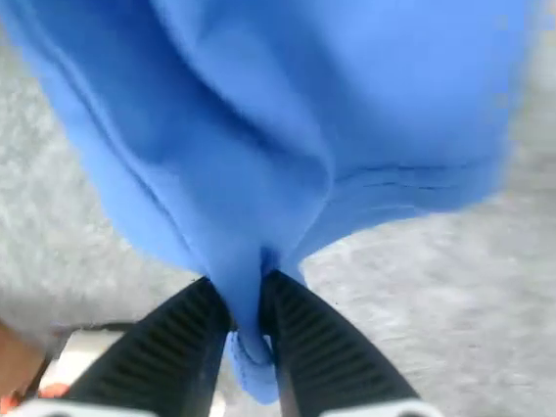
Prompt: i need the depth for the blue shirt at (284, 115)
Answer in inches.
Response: Estimated at 5.5 in.

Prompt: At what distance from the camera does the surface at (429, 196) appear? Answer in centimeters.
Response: Maybe 16.3 cm.

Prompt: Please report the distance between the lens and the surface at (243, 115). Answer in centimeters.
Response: About 14.0 cm.

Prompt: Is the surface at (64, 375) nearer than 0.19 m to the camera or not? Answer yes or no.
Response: No.

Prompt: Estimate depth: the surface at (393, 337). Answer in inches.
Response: It's about 9.0 in away.

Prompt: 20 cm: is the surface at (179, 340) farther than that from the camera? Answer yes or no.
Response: No.

